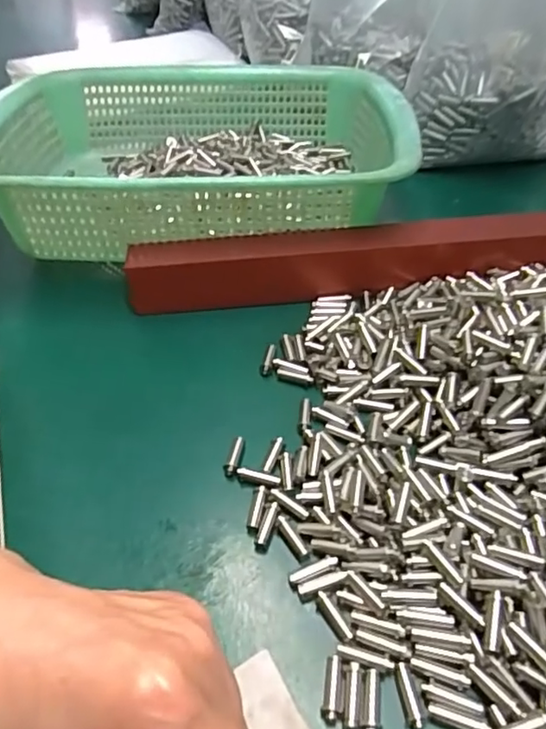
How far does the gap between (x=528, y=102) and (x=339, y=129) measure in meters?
0.150

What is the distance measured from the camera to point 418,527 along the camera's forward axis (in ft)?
0.833

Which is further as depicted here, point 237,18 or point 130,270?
point 237,18

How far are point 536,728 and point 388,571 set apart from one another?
2.71 inches

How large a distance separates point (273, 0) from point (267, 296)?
1.350 ft

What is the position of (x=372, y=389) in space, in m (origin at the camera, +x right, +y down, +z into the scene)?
(0.053, 0.013, 0.312)

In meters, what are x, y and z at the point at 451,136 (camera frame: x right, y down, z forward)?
(0.147, -0.188, 0.476)

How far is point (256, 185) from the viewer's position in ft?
1.094

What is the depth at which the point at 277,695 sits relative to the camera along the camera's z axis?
0.215 metres

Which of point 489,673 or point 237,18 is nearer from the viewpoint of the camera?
point 489,673

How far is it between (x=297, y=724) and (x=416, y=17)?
55.0cm

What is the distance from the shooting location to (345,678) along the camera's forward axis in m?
0.219

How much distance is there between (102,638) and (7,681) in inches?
1.05

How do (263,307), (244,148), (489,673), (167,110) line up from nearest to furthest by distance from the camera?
1. (489,673)
2. (263,307)
3. (244,148)
4. (167,110)

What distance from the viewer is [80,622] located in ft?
0.583

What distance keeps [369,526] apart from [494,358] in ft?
0.352

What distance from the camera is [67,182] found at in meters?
0.332

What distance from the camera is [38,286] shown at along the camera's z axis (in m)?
0.416

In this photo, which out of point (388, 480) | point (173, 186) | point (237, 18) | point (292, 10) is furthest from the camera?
point (237, 18)

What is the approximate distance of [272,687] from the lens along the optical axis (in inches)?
8.54

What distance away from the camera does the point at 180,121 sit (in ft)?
1.686

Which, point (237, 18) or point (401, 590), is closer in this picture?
point (401, 590)

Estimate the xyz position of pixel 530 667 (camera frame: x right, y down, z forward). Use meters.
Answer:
(0.090, 0.105, 0.209)
